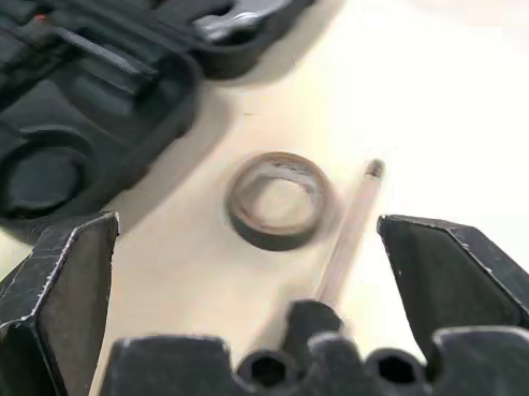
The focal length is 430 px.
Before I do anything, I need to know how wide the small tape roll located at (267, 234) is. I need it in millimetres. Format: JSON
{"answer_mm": 48}
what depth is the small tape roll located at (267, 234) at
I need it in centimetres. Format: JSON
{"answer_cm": 20.5}
